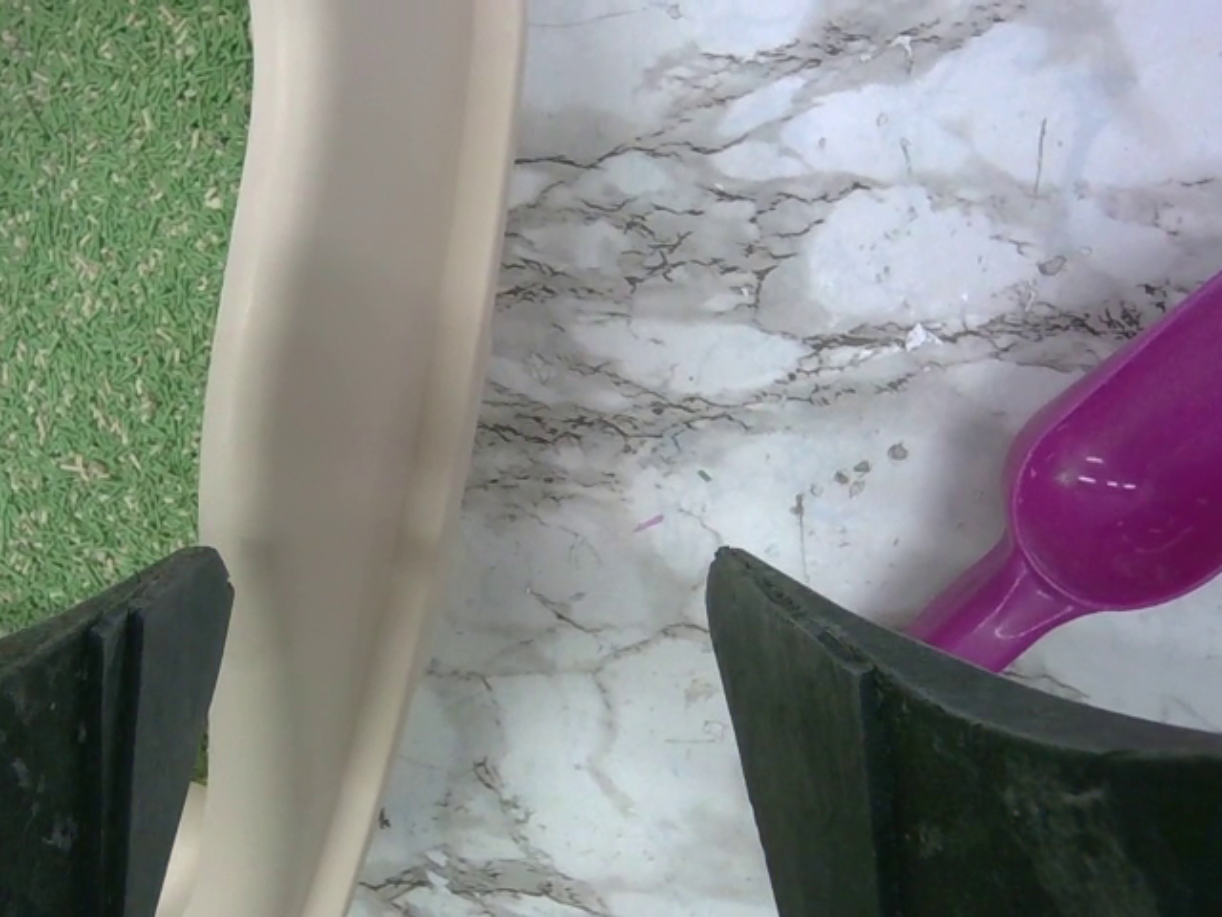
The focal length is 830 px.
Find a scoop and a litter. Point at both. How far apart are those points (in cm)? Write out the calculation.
Scoop: pixel (1150, 480), depth ≈ 22.5 cm
Litter: pixel (44, 287), depth ≈ 30.9 cm
Gap in the image plane ≈ 35.6 cm
Depth gap = 30.9 - 22.5 = 8.4 cm
Total distance = √(gap in the image plane² + depth gap²) = √(35.6² + 8.4²) = 36.6 cm
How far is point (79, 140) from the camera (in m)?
0.301
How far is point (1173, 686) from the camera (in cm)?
26.2
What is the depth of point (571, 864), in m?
0.309
